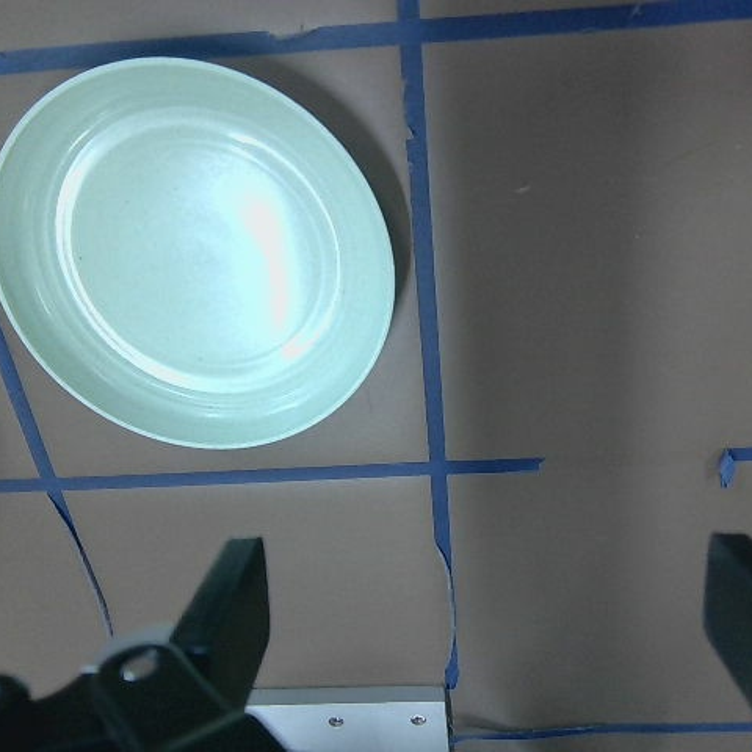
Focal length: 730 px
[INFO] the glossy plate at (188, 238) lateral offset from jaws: 13.7 centimetres left.
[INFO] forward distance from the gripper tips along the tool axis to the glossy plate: 21.9 centimetres.
